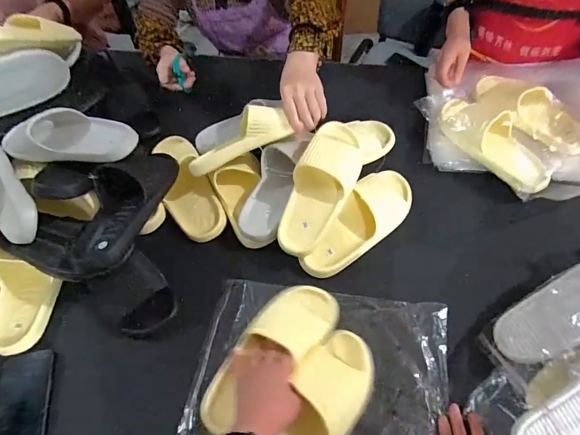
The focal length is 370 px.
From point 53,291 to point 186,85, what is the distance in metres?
0.51

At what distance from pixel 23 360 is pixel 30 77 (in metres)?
0.54

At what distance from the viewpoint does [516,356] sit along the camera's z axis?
19.77 inches

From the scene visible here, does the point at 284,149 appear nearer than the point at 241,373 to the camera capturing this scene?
No

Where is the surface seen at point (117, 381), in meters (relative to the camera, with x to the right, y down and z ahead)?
(-0.267, 0.257, 0.606)

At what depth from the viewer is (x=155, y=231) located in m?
0.72

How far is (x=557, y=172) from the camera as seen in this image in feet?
2.33

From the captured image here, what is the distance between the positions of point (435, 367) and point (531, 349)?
0.14 metres

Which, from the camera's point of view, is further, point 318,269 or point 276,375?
point 318,269

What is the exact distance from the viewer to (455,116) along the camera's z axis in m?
0.72

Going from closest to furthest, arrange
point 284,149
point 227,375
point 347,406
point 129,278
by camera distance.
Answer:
1. point 347,406
2. point 227,375
3. point 129,278
4. point 284,149

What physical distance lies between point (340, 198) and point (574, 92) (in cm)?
60.9

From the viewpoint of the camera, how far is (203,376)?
0.59 meters

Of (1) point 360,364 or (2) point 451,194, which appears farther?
(2) point 451,194

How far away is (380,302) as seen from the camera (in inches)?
23.98

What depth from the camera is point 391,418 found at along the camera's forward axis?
533 millimetres

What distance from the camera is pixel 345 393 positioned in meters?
0.51

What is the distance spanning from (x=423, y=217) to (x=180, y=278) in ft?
1.53

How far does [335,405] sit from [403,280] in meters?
0.27

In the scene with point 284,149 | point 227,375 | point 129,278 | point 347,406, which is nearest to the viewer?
point 347,406

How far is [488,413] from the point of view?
0.50 meters

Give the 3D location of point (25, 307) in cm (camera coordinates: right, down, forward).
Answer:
(-44.0, 15.1, 66.4)

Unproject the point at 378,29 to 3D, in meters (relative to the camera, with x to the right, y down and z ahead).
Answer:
(0.360, -0.762, 1.483)
